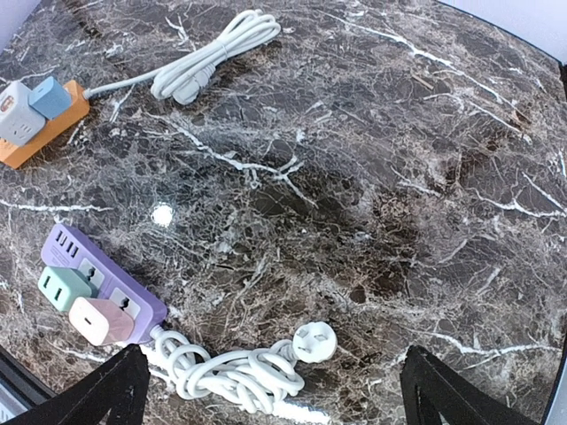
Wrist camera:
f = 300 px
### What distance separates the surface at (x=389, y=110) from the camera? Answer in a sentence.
The z-distance from the camera to the surface at (x=389, y=110) is 31.2 centimeters.

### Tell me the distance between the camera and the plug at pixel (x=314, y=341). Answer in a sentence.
The plug at pixel (x=314, y=341) appears at a camera distance of 21.9 centimeters.

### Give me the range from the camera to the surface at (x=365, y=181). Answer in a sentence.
The z-distance from the camera to the surface at (x=365, y=181) is 29.4 centimeters.

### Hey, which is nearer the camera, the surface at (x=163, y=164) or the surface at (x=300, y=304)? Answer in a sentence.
When the surface at (x=163, y=164) and the surface at (x=300, y=304) are compared by distance to the camera, the closer is the surface at (x=300, y=304).

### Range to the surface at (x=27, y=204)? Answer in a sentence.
The camera is separated from the surface at (x=27, y=204) by 31.7 centimeters.

